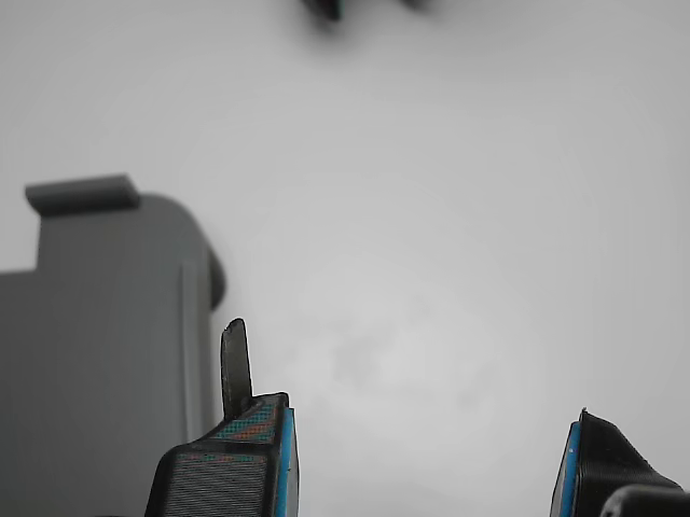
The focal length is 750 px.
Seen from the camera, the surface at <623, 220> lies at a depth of 0.376 meters.
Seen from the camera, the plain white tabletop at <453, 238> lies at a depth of 0.374 meters.
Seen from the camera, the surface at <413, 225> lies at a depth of 0.376 meters.
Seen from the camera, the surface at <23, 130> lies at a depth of 0.401 meters.
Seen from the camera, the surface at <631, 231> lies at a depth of 0.374 meters.
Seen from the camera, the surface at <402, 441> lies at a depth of 0.342 meters.
